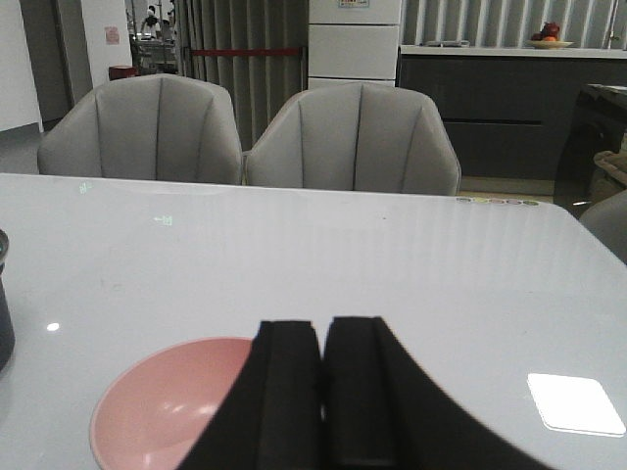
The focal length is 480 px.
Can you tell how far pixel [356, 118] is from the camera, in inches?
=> approximately 45.2 in
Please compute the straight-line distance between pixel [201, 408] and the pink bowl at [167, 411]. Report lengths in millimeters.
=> approximately 23 mm
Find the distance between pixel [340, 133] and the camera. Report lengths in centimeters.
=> approximately 114.6 cm
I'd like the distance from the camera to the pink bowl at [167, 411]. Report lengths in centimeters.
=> approximately 33.2 cm
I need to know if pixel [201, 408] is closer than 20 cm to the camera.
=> no
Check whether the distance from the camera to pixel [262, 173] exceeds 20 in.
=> yes
